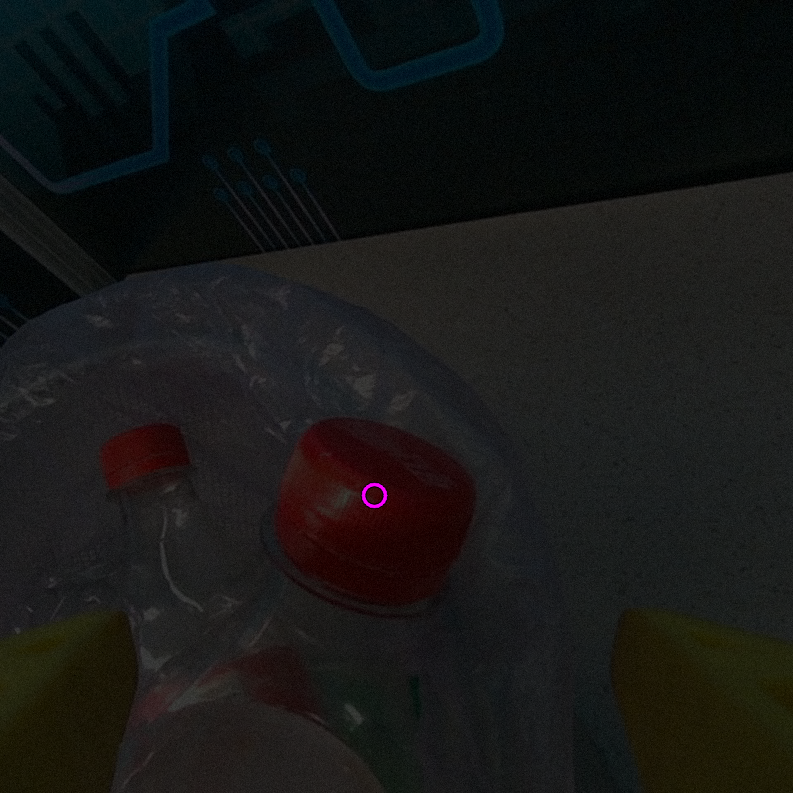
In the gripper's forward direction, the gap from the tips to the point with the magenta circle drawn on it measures 9 millimetres.
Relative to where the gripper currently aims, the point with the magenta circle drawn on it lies 0 millimetres right and 19 millimetres up.
